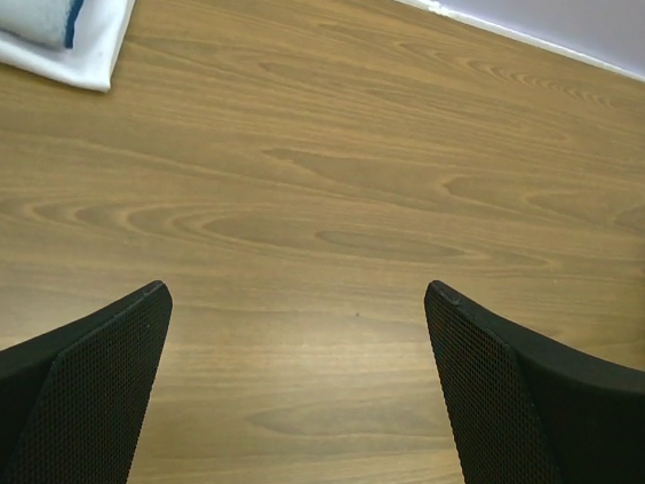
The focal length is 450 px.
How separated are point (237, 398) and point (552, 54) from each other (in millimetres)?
596

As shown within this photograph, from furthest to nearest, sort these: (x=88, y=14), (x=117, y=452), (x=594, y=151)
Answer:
1. (x=594, y=151)
2. (x=88, y=14)
3. (x=117, y=452)

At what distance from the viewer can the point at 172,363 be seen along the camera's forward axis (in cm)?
31.5

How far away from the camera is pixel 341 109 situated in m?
0.44

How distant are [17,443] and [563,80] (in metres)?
0.69

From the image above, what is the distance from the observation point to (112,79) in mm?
366

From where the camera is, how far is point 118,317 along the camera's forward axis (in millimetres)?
111

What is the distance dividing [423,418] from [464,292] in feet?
0.41

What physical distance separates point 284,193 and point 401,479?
24.9 cm

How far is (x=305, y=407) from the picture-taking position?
340mm

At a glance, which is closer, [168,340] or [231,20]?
[168,340]

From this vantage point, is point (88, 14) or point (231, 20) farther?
point (231, 20)

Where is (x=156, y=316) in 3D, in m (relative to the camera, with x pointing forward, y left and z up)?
(0.135, 0.051, -0.023)

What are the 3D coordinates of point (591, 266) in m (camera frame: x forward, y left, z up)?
(0.501, -0.300, -0.027)

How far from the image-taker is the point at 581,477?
0.217 ft

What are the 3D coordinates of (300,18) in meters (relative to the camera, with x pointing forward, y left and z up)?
(0.461, 0.023, 0.232)

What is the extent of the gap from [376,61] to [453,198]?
170 mm

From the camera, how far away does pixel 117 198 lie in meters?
0.34

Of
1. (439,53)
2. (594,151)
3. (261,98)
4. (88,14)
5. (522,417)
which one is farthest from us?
(594,151)

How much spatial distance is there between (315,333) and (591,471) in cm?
30.3

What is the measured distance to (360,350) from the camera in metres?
0.37

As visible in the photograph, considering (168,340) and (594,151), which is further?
(594,151)

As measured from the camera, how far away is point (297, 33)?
0.45 meters
